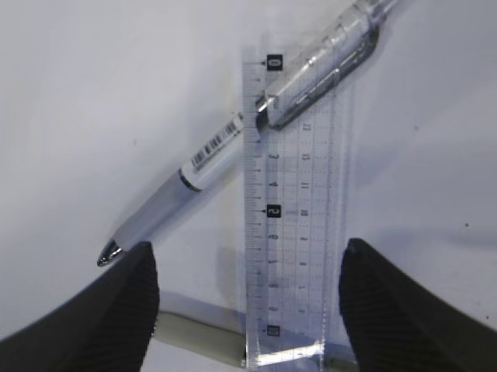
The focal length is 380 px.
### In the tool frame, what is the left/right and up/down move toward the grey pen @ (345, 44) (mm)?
right by 31 millimetres, then up by 60 millimetres

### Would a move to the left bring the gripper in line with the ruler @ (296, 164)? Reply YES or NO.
NO

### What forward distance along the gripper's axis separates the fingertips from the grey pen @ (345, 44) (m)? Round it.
approx. 0.02 metres

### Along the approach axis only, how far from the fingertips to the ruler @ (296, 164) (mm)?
approx. 24 millimetres

